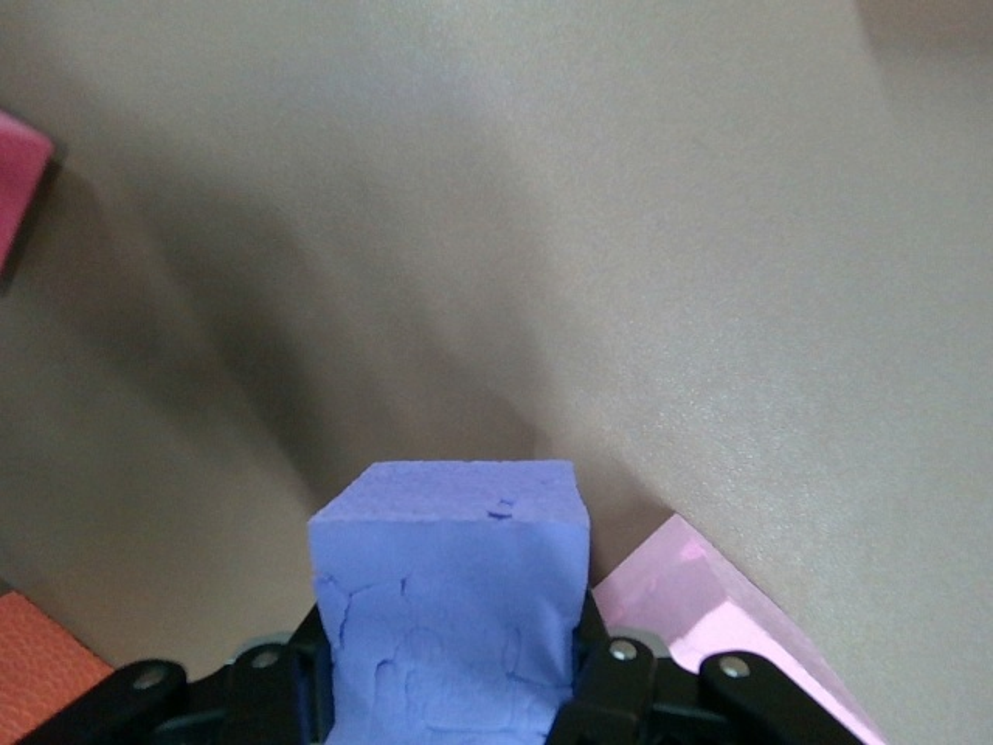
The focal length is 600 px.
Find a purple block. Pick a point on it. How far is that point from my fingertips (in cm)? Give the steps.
Where the fingertips would meet: pixel (460, 593), depth ≈ 16.4 cm
Purple block: pixel (450, 565), depth ≈ 12.0 cm
Ahead = object depth − fingertip depth = 12.0 − 16.4 = -4.4 cm
Right of the fingertips ≈ 0.1 cm
Down from the fingertips ≈ -2.2 cm
Distance = √(ahead² + right² + down²) = √((-4.4)² + 0.1² + (-2.2)²) = 4.9 cm
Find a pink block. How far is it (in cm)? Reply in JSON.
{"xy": [677, 590], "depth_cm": 16.2}
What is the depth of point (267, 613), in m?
0.216
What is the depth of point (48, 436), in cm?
21.5
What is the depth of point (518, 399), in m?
0.199
